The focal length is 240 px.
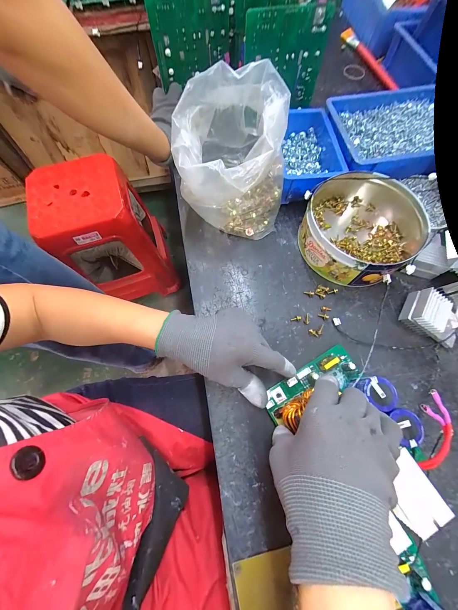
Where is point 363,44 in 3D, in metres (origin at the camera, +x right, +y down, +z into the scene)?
(0.292, -0.567, 0.520)

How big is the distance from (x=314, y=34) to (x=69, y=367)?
4.424ft

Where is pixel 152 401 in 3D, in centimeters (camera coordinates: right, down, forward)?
(-13.8, 17.5, 43.4)

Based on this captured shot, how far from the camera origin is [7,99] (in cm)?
87.2

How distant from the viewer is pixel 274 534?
0.242 meters

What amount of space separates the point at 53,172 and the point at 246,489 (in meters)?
1.043

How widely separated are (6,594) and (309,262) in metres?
0.398

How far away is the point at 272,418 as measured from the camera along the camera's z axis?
0.273 metres

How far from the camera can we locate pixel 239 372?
26.0cm

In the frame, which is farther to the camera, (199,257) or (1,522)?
(199,257)

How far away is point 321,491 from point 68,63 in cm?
44.7

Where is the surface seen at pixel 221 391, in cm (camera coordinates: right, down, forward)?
(-0.9, 10.5, 29.1)

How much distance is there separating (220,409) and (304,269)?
22.4 cm

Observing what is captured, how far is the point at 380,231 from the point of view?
36.0 cm

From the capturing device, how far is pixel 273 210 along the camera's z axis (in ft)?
1.192

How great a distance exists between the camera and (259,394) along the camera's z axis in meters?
0.267

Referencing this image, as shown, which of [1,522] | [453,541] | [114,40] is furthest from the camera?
[114,40]

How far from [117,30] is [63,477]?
1012mm

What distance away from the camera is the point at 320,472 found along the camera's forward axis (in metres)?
0.163

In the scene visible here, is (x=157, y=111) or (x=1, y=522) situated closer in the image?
(x=1, y=522)

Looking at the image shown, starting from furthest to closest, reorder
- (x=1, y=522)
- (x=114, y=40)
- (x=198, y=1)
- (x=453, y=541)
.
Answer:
(x=114, y=40)
(x=198, y=1)
(x=453, y=541)
(x=1, y=522)

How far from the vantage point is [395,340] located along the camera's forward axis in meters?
0.310

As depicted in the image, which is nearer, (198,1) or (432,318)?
(432,318)
